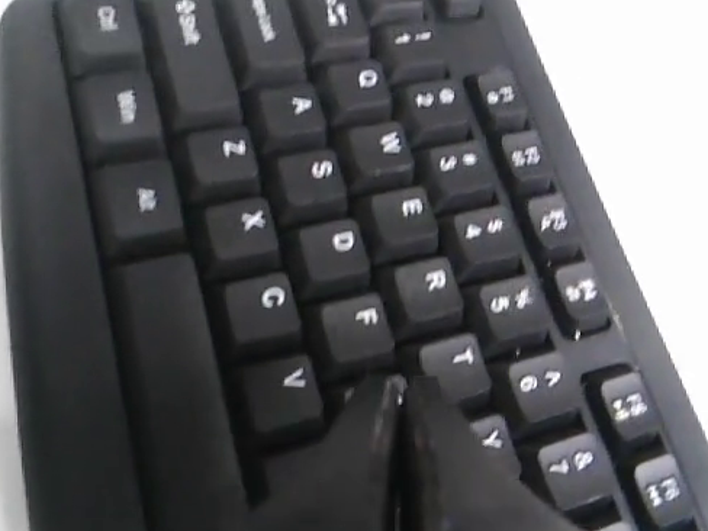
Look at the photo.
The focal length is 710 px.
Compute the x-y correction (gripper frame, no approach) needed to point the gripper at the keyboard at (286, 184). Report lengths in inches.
Go 1.0 inches to the left and 1.3 inches up.
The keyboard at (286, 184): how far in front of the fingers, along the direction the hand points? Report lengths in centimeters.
6.3 centimeters in the pointing direction.
